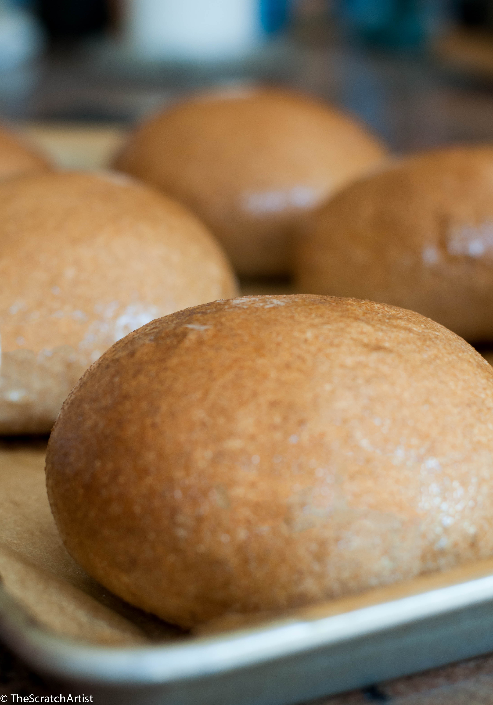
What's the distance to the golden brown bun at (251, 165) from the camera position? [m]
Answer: 0.51 metres
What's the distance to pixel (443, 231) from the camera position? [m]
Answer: 0.44 metres
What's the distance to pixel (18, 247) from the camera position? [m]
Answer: 0.40 metres
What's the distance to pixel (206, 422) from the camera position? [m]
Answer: 0.31 metres
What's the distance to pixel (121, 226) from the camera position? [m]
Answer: 0.41 metres
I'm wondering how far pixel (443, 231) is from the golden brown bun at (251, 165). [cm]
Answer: 11 centimetres
